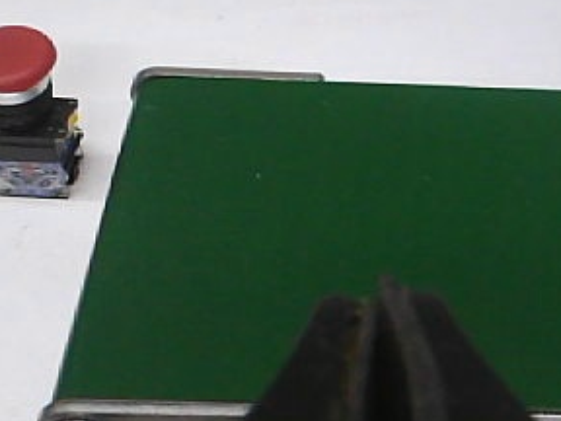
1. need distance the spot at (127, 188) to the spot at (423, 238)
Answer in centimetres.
about 11.3 centimetres
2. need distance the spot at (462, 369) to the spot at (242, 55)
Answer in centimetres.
about 43.7 centimetres
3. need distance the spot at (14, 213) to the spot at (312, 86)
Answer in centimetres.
about 15.3 centimetres
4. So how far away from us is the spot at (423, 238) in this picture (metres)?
about 0.347 metres
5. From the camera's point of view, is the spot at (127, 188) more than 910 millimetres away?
nope
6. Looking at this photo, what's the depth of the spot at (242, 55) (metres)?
about 0.518 metres
